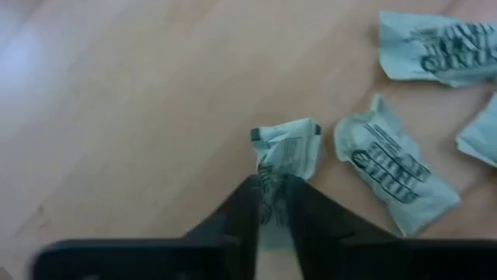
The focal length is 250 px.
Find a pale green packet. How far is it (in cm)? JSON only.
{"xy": [375, 145], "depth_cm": 9.8}
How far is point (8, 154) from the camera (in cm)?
11.7
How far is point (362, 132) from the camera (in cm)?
9.8
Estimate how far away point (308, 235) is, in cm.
7.5
